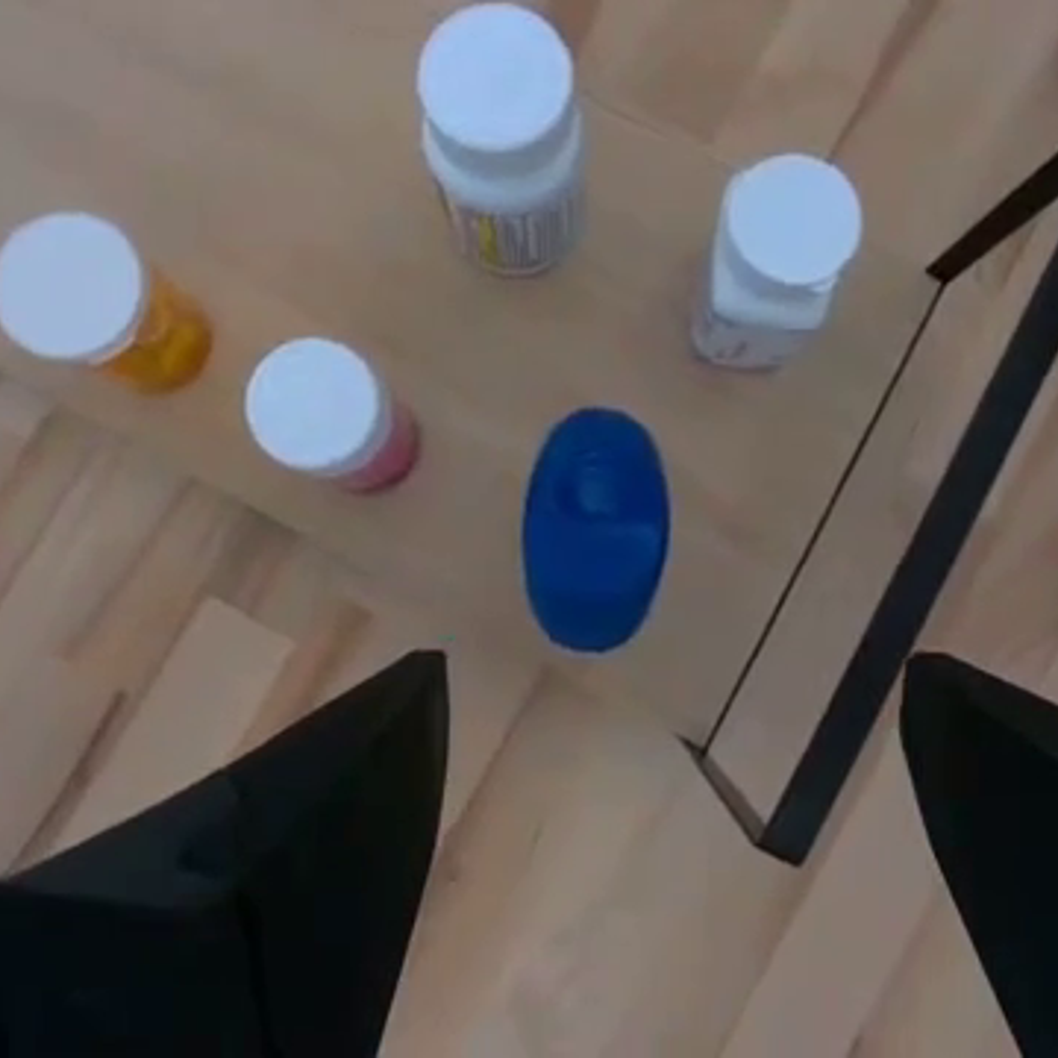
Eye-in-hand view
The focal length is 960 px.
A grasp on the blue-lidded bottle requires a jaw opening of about 4 cm.
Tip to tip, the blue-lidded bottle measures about 7 cm.
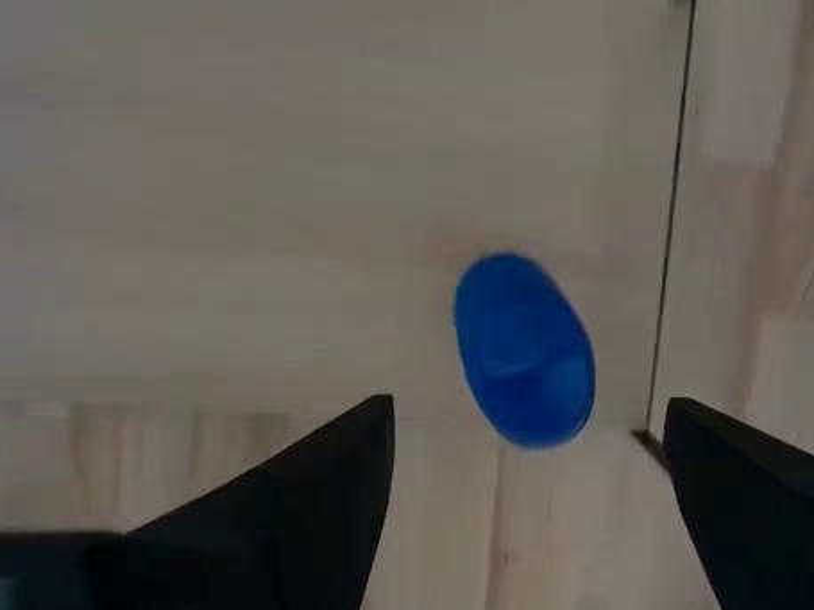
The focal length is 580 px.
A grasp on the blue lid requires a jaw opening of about 4 cm.
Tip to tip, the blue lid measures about 7 cm.
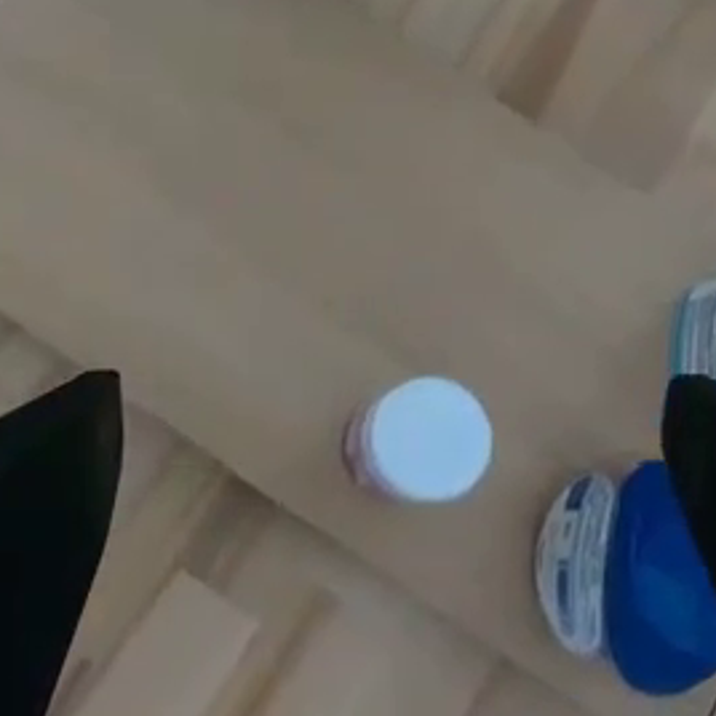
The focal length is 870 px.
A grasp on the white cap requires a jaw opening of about 4 cm.
